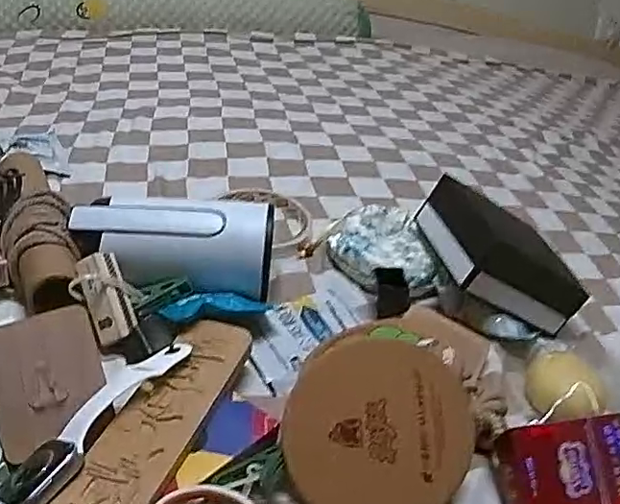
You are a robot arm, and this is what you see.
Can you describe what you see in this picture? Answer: A jumble of household items, including a round brown lid, a white kettle-like cylinder, a black and white box, a carved wooden board and a red package, lies on a checkered cloth.
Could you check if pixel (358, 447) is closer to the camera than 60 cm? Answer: yes
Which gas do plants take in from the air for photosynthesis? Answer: Carbon dioxide
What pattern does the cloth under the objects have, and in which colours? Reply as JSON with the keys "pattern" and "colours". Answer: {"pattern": "checkered", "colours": ["white", "greyish brown"]}
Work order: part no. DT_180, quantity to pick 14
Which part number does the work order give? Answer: DT_180
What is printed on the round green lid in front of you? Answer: The round lid is brown, not green; it has a dark logo and lettering.
